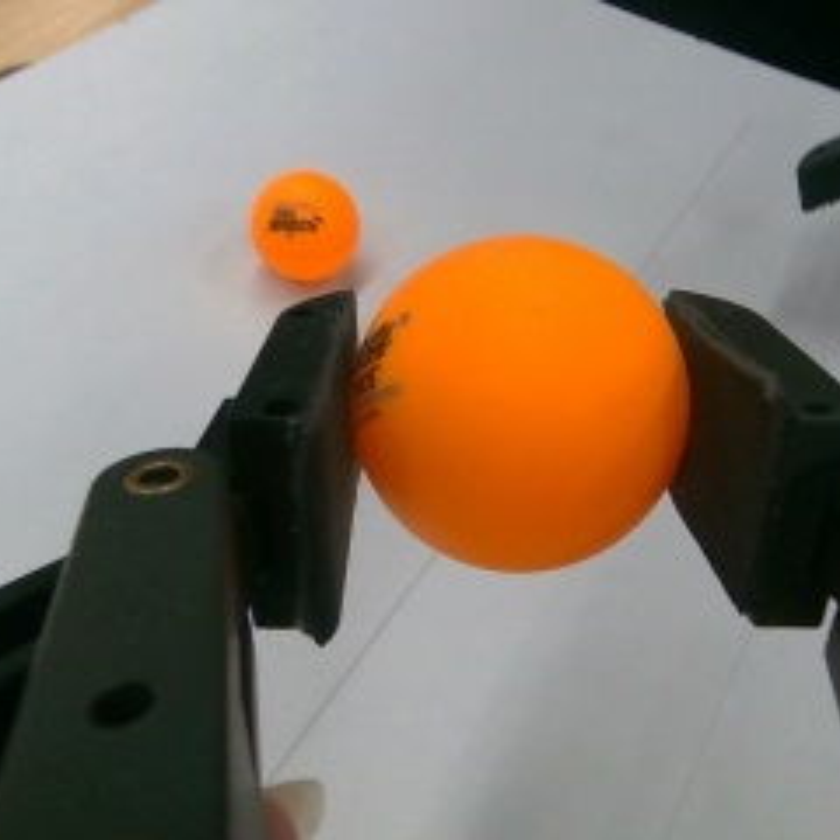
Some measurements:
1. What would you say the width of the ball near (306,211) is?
about 3.8 cm
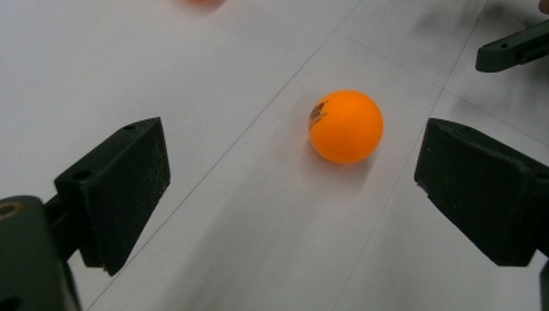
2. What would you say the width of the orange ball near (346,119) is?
about 3.8 cm
